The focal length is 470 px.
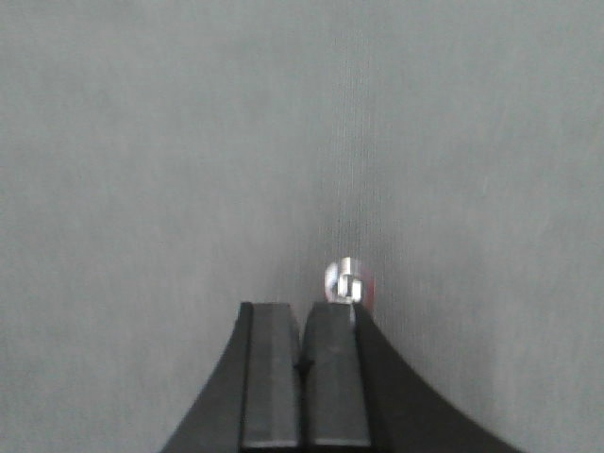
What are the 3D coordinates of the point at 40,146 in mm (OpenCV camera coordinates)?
(-202, -50, 364)

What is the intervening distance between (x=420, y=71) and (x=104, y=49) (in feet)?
0.901

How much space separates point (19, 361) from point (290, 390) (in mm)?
256

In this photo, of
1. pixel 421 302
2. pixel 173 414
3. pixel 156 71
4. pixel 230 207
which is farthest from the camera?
pixel 156 71

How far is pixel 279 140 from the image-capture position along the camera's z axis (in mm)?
354

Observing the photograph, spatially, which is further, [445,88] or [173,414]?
[445,88]

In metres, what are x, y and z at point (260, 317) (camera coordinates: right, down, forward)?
(-0.009, 0.023, 0.102)

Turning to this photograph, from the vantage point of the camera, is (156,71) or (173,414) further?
(156,71)

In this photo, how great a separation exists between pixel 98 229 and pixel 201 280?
3.34 inches

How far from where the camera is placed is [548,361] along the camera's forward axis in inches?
10.71

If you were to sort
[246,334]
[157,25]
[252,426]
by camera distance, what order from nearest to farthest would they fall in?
[252,426] < [246,334] < [157,25]

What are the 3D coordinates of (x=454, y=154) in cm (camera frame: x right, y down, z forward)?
(11.2, -4.2, 34.4)

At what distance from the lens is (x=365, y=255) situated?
31.4cm

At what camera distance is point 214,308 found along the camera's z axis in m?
0.290

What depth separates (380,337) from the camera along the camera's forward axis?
9.7cm

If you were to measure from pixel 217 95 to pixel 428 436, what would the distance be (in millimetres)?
349

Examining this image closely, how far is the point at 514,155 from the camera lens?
0.342 metres

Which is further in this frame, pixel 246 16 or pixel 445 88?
pixel 246 16

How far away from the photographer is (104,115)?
37.7 centimetres

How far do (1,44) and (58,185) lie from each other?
0.182 meters

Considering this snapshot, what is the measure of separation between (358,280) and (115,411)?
0.153m

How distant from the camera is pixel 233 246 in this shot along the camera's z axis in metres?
0.316

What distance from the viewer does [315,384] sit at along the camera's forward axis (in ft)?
0.281
